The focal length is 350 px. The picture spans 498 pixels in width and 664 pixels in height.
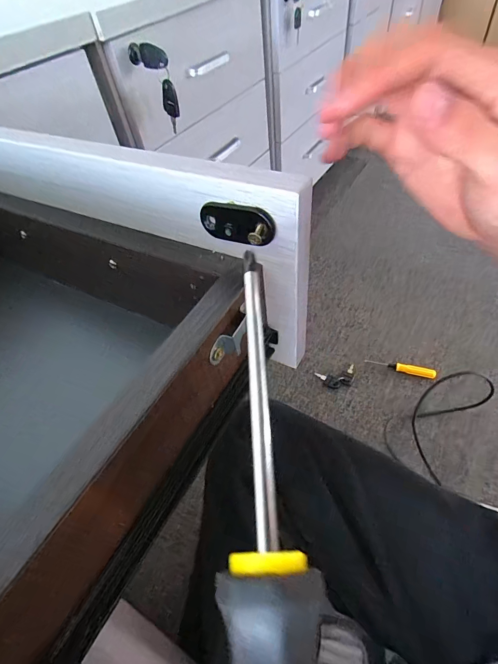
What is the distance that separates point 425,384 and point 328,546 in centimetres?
41.6

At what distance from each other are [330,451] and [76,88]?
0.527 meters

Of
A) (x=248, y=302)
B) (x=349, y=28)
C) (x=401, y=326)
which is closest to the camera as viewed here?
(x=248, y=302)

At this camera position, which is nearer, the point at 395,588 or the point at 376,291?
the point at 395,588

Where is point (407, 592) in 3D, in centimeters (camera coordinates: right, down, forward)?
(14.3, 23.6, 31.6)

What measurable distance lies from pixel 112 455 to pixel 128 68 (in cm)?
51.8

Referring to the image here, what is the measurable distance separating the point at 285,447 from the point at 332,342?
40.6 cm

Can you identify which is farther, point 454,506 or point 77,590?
point 454,506

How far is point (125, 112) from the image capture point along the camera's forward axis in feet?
1.549

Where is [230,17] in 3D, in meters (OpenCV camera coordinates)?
(-0.030, -0.531, 0.587)

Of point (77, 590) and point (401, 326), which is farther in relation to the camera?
point (401, 326)

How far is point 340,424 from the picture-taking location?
24.29 inches

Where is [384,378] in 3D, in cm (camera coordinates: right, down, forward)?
(25.9, 8.9, 66.6)

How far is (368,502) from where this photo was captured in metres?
0.340

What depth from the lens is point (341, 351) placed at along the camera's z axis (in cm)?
71.5

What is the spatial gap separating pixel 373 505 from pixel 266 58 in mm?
780

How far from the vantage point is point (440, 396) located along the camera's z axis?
628mm

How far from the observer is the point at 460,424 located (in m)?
0.597

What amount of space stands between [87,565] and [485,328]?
813 millimetres

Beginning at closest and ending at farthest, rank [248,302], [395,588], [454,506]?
[248,302] → [395,588] → [454,506]

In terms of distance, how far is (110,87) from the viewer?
17.65 inches

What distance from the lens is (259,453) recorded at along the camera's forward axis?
0.097m

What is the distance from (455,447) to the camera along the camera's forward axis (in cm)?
57.5
